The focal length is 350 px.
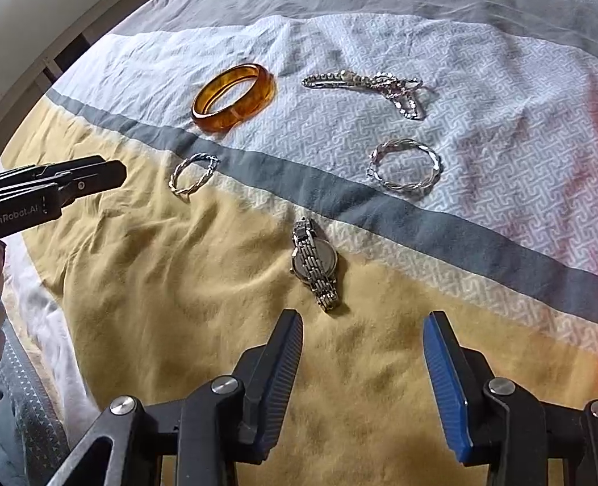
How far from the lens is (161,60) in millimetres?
412

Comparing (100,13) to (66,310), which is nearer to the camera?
(66,310)

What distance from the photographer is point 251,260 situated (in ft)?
0.61

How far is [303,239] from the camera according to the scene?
179 mm

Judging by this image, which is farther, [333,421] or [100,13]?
[100,13]

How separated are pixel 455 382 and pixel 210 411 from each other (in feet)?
0.19

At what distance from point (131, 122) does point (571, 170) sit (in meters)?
0.40

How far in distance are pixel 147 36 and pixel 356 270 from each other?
1.964 feet

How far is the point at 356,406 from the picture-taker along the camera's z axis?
0.13 meters

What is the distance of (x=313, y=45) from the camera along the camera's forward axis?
0.28m

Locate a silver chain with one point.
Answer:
(368, 87)

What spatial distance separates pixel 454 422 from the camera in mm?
69

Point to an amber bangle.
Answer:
[234,97]

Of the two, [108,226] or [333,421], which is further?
[108,226]

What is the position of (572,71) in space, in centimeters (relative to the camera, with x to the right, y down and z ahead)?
(18.3, -12.0, 16.5)

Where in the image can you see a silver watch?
(314, 265)

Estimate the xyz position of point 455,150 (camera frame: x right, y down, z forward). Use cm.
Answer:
(8.5, -5.1, 17.5)

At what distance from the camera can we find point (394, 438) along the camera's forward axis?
0.12m

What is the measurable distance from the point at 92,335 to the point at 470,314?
22.8 cm

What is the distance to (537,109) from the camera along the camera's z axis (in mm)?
163
